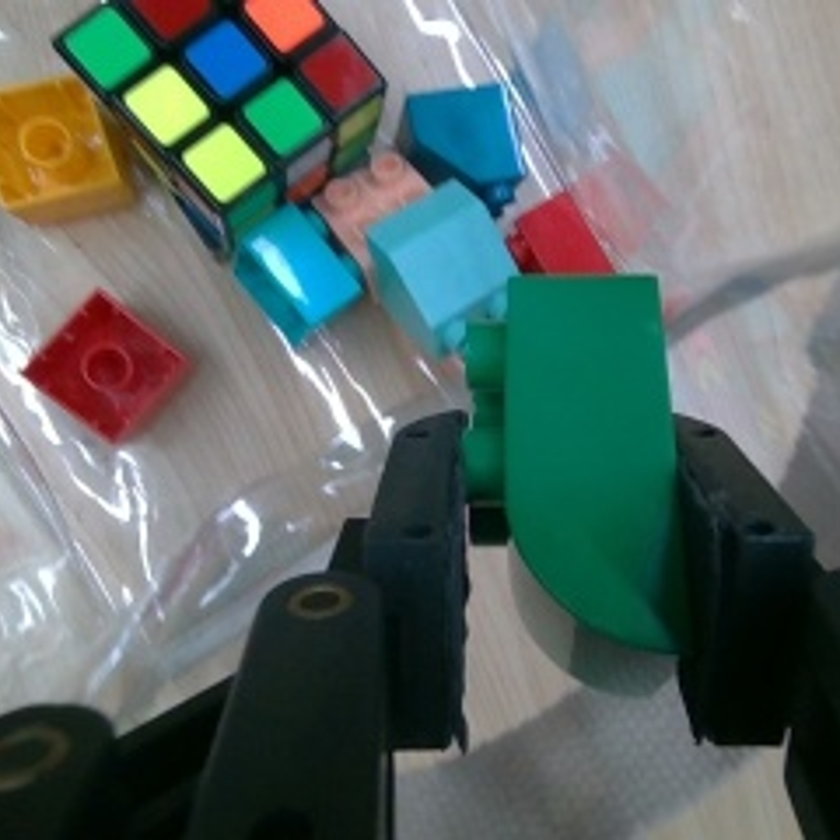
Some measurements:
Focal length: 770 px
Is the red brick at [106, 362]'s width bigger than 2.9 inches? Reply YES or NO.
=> NO
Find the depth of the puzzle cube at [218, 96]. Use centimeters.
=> 18.3 centimeters
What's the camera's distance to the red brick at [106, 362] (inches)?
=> 8.4 inches
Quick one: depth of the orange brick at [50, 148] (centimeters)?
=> 21.0 centimeters
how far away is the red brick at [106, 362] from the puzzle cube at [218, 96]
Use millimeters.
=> 81 millimeters
